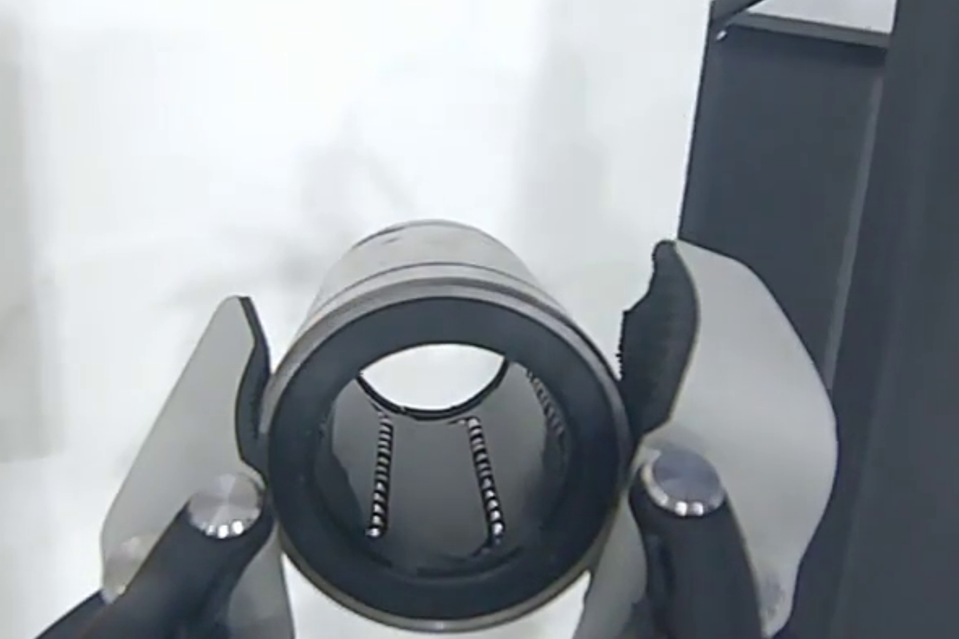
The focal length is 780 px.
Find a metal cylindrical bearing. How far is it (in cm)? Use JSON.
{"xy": [435, 488], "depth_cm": 12.9}
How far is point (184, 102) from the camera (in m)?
0.254
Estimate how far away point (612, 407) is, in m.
0.100
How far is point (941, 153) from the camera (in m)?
0.487
